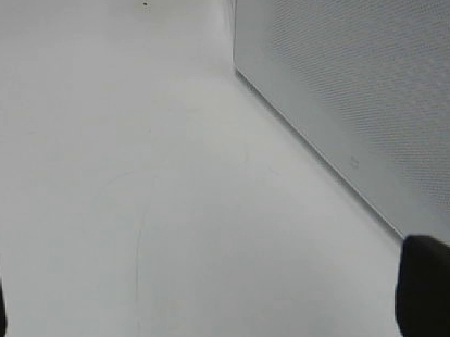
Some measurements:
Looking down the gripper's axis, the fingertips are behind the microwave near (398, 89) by 23.7 centimeters.
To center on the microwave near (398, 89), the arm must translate right.
